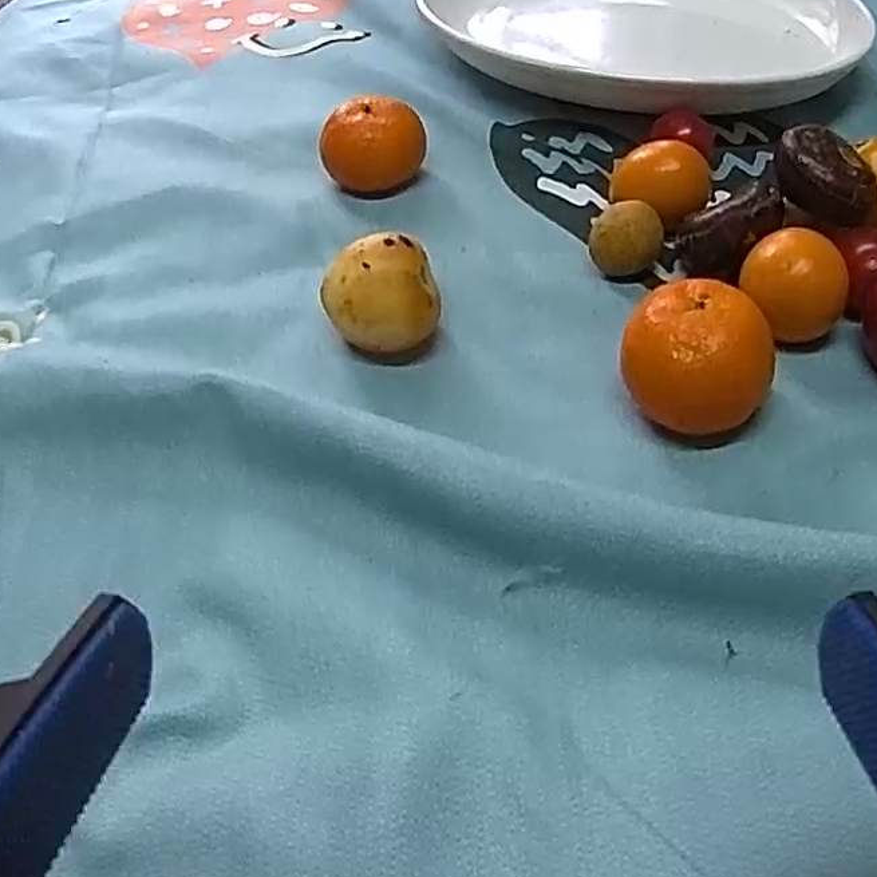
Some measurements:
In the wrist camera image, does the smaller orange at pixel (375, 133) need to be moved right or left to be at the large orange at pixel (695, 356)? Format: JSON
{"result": "right"}
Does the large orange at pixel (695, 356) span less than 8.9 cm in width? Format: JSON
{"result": true}
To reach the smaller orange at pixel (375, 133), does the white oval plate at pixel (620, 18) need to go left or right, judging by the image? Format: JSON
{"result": "left"}
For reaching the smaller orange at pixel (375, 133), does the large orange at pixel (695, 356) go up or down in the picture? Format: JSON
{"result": "up"}
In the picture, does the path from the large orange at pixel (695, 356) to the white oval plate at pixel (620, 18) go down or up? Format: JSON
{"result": "up"}
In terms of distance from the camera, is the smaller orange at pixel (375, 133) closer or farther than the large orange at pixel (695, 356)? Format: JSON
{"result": "farther"}
